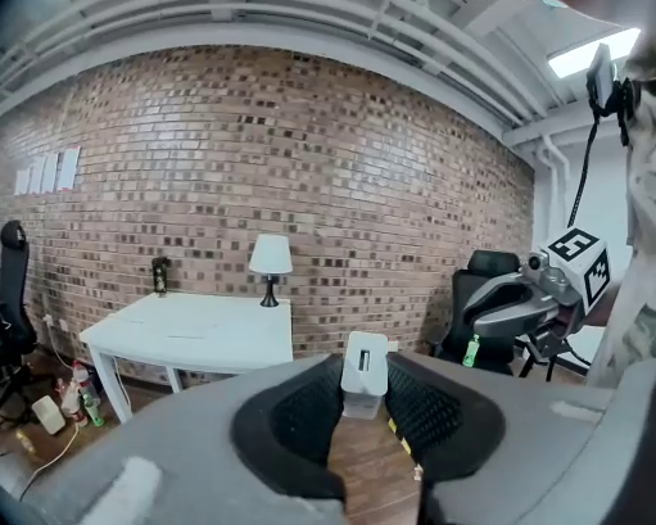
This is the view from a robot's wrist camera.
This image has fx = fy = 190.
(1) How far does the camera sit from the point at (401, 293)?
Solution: 125 cm.
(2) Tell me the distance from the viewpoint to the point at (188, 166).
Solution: 93 cm.
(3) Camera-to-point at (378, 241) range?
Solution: 117 cm.
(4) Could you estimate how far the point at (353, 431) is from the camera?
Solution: 98 cm.
